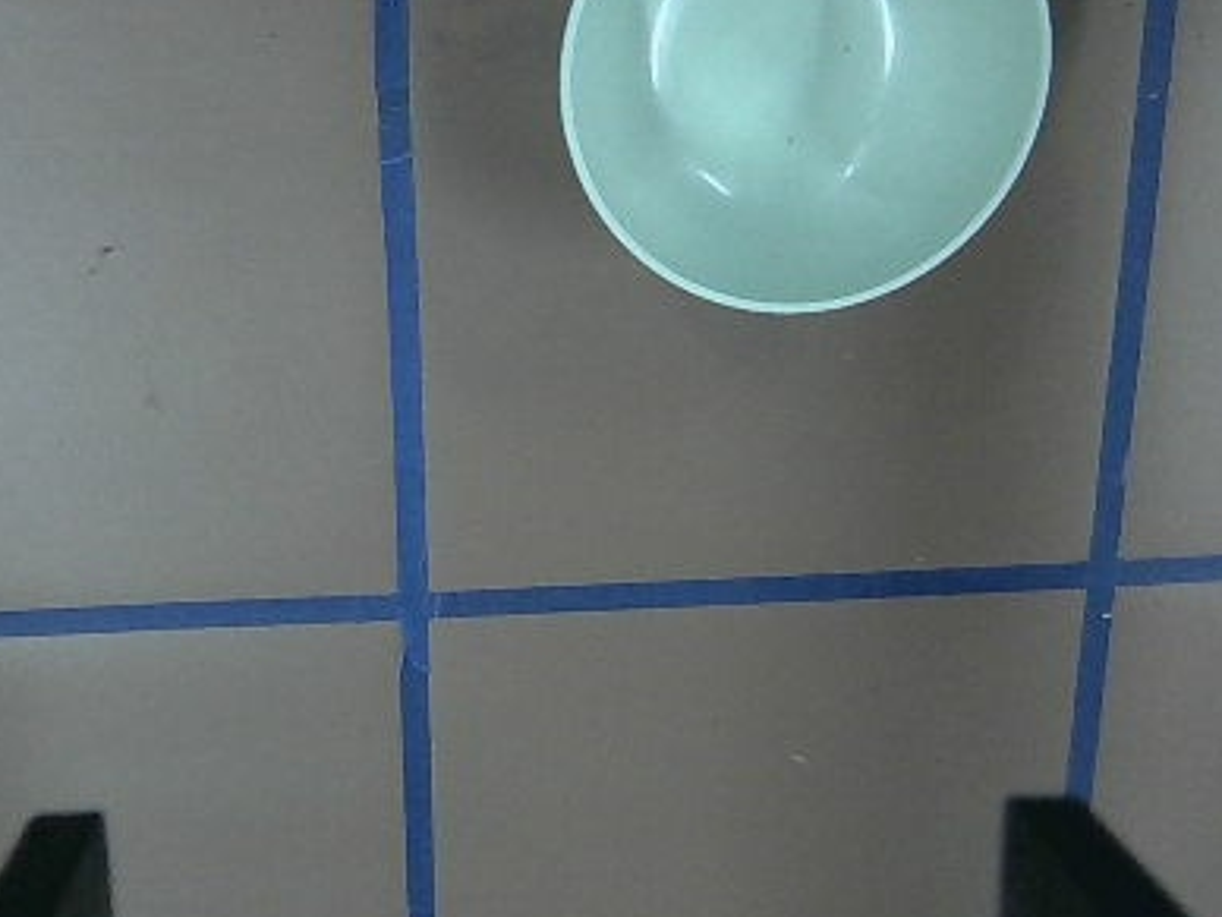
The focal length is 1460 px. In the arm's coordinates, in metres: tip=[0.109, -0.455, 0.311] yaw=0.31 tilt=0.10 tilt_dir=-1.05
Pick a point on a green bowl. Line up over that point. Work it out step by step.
Green bowl: pixel (814, 42)
Going straight down, the gripper lands at: (454, 278)
Error right in the image ≈ 0.111 m
Error up in the image ≈ 0.072 m
Image right, in the arm's axes = (cos(yaw), sin(yaw)) = (cos(0.31), sin(0.31)) = (0.952, 0.305)
Image up, in the arm's axes = (-sin(yaw), cos(yaw)) = (-0.305, 0.952)
Move = error right × image right + error up × image up = 0.111 × (0.952, 0.305) + 0.072 × (-0.305, 0.952) = (0.084, 0.102) m
Goal = tip + move = (0.109, -0.455) + (0.084, 0.102) = (0.193, -0.353) m
Length of the move = √(0.084² + 0.102²) = 0.132 m
Lined up before the move (within 0.02 m)? 0.132 ≥ 0.02, so no
